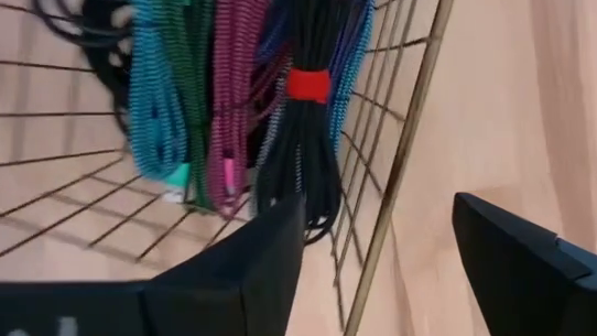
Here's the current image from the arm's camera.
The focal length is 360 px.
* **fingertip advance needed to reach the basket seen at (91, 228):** 14 cm
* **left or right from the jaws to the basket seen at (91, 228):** left
